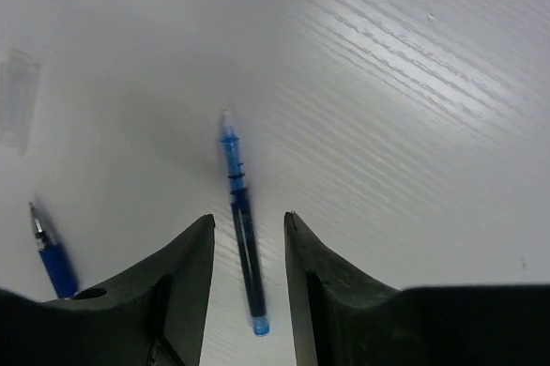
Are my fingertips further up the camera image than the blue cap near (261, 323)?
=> Yes.
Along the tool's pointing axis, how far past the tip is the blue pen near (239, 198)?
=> Close to 2.8 cm.
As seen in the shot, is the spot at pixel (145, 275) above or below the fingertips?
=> In the shot, the spot at pixel (145, 275) is below the fingertips.
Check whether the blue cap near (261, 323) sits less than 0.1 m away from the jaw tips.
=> Yes
